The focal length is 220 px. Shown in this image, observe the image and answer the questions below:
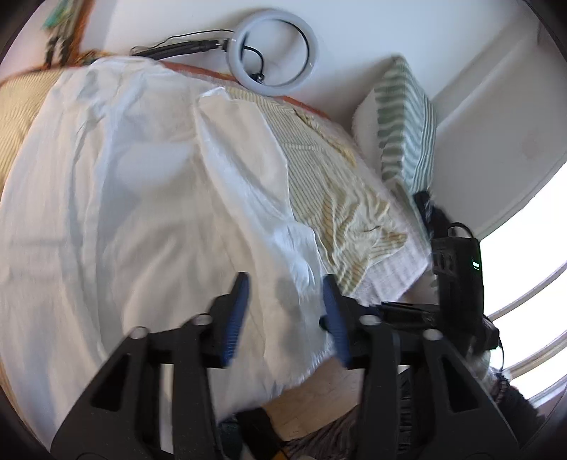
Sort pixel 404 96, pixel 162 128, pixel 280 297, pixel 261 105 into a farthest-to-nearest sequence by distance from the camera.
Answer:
pixel 404 96
pixel 261 105
pixel 162 128
pixel 280 297

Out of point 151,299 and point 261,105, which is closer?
point 151,299

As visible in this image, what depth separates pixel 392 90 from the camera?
633mm

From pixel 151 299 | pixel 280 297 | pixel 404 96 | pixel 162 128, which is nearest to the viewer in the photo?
pixel 151 299

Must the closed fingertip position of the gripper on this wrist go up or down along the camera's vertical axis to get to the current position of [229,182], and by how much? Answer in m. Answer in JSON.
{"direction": "up", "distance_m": 0.088}

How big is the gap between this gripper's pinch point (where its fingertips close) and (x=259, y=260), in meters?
0.074

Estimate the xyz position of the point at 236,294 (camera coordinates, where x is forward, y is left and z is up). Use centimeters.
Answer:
(9.7, 2.2, -3.0)

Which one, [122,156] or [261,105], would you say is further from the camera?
[261,105]

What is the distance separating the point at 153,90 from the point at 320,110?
23.98 inches

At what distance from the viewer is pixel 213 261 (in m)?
0.184

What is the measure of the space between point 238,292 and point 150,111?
0.328 metres

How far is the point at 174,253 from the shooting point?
0.546 ft

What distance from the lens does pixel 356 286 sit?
29.1 centimetres

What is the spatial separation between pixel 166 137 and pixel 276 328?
0.270 m

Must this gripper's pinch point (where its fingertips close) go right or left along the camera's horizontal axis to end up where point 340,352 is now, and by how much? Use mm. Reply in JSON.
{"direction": "right", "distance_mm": 22}

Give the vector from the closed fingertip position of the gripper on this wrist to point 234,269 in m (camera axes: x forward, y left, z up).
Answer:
(0.061, 0.044, -0.001)

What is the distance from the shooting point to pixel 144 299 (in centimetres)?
13.1

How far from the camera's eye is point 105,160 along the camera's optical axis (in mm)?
174

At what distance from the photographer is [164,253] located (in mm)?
160

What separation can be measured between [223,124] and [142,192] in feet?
0.611

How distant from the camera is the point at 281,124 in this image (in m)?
0.451

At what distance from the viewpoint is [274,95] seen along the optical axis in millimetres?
507

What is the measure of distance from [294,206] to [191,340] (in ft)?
0.908

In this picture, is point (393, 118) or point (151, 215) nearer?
point (151, 215)

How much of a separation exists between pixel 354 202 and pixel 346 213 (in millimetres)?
56

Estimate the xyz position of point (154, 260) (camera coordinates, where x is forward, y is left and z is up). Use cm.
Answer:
(15.2, 10.4, -2.5)

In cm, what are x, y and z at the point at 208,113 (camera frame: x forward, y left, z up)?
(30.6, 12.2, 18.9)
